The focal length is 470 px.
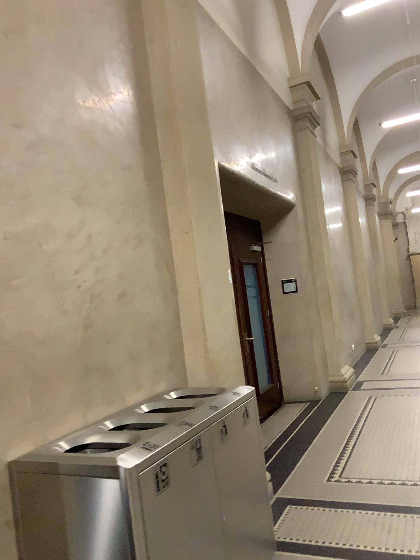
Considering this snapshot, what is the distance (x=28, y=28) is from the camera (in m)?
2.21

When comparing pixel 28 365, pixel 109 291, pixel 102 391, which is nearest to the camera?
pixel 28 365

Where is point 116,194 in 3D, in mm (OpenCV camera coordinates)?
(-548, -483, 2689)

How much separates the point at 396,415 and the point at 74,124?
4357 millimetres

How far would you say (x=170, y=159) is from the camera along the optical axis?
3.13 meters

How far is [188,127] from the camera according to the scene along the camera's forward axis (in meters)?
3.22

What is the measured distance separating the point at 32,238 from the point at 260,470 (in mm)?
1658

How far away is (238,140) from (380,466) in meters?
3.28

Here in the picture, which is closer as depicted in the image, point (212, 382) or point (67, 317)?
point (67, 317)

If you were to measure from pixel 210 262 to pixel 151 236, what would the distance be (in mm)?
540

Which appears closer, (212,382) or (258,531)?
(258,531)

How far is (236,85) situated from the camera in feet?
15.9

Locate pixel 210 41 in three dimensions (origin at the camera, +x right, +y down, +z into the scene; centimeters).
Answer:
(-1, -227, 446)

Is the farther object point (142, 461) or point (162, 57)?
point (162, 57)

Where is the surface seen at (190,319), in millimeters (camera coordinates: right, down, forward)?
(-138, 276, 3133)

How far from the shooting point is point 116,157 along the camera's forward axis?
2.74m

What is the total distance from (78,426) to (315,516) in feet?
5.97

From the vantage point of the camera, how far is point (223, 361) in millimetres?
3191

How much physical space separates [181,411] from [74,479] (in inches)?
27.0

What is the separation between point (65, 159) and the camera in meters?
2.34

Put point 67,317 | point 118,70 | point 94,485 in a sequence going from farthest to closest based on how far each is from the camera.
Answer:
point 118,70, point 67,317, point 94,485

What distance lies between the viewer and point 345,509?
312cm

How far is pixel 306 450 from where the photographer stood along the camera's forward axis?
14.2ft
